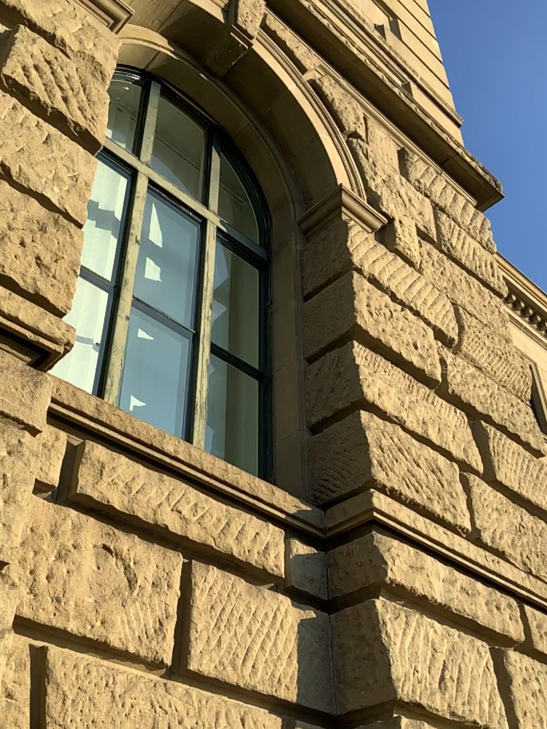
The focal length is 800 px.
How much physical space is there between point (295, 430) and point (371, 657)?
1.37 m

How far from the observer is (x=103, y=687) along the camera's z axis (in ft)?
8.61

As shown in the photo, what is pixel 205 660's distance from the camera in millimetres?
2986

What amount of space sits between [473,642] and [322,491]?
0.99 metres

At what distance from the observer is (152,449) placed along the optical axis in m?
3.35

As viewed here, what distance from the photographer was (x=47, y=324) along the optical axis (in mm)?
2812

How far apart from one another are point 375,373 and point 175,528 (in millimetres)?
1655

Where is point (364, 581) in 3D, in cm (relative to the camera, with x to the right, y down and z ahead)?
(40, 96, 354)

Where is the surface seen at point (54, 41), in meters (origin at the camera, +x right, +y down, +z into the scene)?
(-1.01, -1.49, 3.73)

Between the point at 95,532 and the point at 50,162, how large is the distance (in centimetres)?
151

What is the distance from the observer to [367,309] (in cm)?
471

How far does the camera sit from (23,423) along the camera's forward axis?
2557 millimetres

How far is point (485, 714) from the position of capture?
3.53 metres

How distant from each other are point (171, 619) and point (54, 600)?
1.65 feet

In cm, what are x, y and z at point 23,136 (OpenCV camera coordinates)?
(-100, -92, 322)

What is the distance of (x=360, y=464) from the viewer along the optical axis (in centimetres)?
384

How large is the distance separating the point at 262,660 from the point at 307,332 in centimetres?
205

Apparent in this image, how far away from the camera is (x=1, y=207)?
2.92 meters
